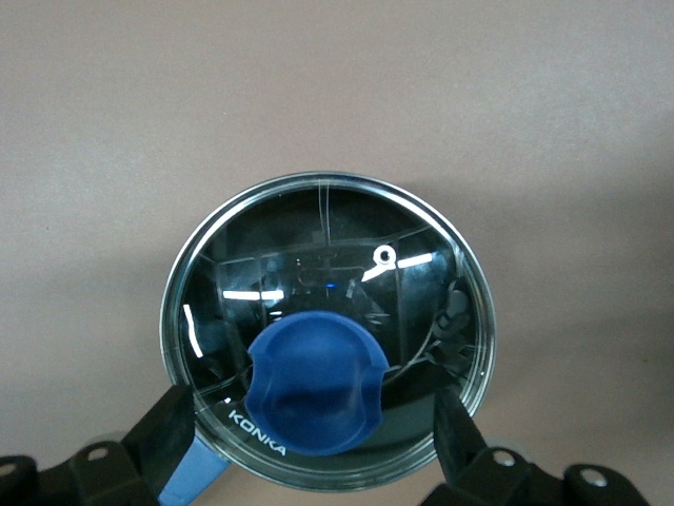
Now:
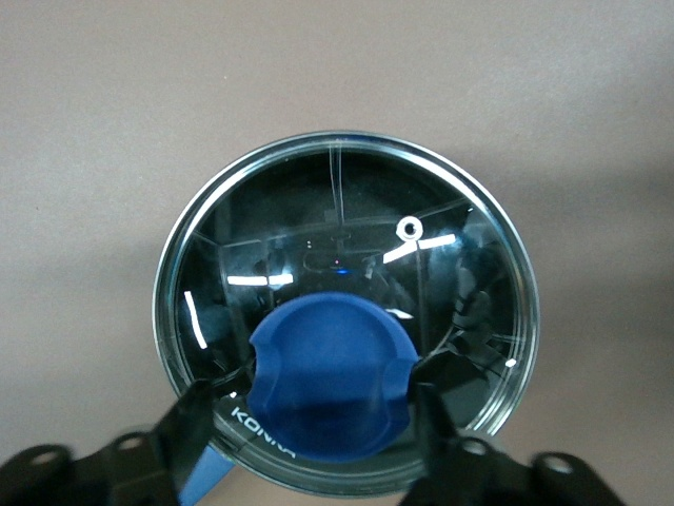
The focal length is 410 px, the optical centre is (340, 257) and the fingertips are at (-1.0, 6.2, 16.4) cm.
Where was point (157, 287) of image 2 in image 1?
[164, 305]
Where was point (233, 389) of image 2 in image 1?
[227, 395]
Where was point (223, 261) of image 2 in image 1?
[220, 278]
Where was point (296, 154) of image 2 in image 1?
[288, 190]
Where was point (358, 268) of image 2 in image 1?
[343, 284]
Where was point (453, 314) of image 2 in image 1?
[431, 327]
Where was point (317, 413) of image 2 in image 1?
[304, 414]
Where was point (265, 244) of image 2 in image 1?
[259, 261]
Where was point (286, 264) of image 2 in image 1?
[279, 284]
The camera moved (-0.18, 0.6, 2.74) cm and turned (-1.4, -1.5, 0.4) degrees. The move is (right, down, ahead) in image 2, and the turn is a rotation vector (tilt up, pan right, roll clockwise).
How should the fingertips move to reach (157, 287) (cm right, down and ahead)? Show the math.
In image 1: (164, 305)
Lens distortion: small
With the camera's turn undone = (164, 305) rotated by (1.4, 1.5, -0.4) degrees = (177, 296)
Parallax in x = 177 - 157 = 20 px
Pixels from centre = 177 - 340 = -163 px
Depth = (focal length * move right - pixels from centre * move ahead) / parallax = (410 * (-0.18) - (-163) * 2.74) / 20 = (-73.8 - (-446.62)) / 20 = 372.82 / 20 = 18.6 cm
Right of the camera = (x - centre x) * depth / focal length = (157 - 340) * 18.6 / 410 = -8.3 cm
Down from the camera = (y - centre y) * depth / focal length = (287 - 257) * 18.6 / 410 = 1.4 cm
From the fingertips = (right, down, depth) - fingertips = (-8.3, 1.4, 18.6) - (-1.0, 6.2, 16.4) = (-7.3, -4.8, 2.2) cm
Between the fingers? no
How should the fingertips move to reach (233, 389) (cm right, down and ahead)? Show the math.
In image 1: (227, 395)
Lens distortion: small
With the camera's turn undone = (227, 395) rotated by (1.4, 1.5, -0.4) degrees = (240, 384)
Parallax in x = 240 - 233 = 7 px, too small to triangulate
Estimated depth ~ 18.9 cm
Right of the camera = (x - centre x) * depth / focal length = (233 - 340) * 18.9 / 410 = -4.9 cm
Down from the camera = (y - centre y) * depth / focal length = (389 - 257) * 18.9 / 410 = 6.1 cm
From the fingertips = (right, down, depth) - fingertips = (-4.9, 6.1, 18.9) - (-1.0, 6.2, 16.4) = (-3.9, -0.1, 2.5) cm
Between the fingers? no
